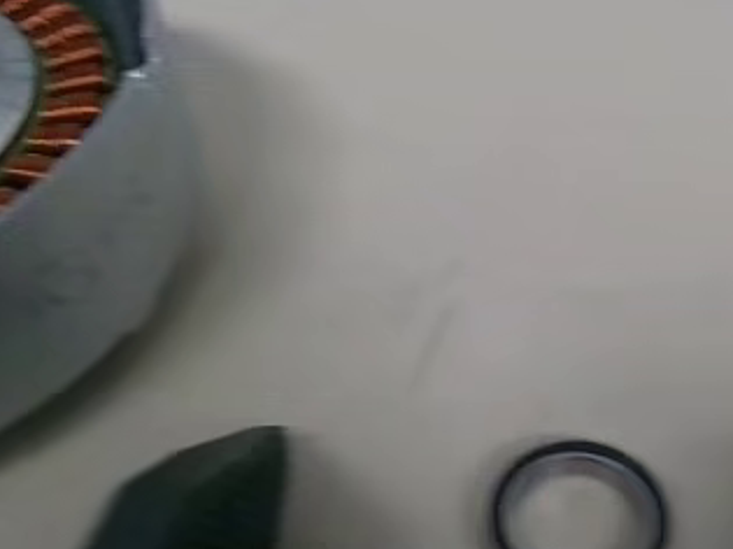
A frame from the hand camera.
If I drew a straight line from point [224, 445] to point [468, 317], how long would it be, in cm? Use a full sentence.
Going straight from point [224, 445] to point [468, 317] covers 4 centimetres.
Would point [243, 329] be more than 23 centimetres from the camera in this shot?
No.
what is distance of point [706, 319] to the camera
Answer in cm. Use a full sentence.
The estimated depth of point [706, 319] from the camera is 11 centimetres.
